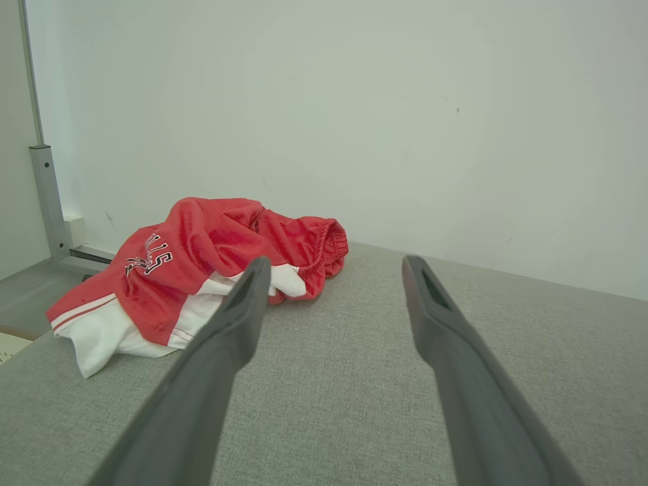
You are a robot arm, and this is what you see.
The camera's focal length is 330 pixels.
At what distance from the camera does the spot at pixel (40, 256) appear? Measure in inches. 34.5 in from the camera.
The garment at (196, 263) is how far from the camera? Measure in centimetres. Around 29.4 cm.
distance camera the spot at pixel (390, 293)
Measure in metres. Close to 0.383 m.
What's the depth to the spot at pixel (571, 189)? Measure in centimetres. I'd estimate 63.0 cm.
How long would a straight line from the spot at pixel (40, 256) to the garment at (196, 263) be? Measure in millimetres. The distance is about 861 mm.
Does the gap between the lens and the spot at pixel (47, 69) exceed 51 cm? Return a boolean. True
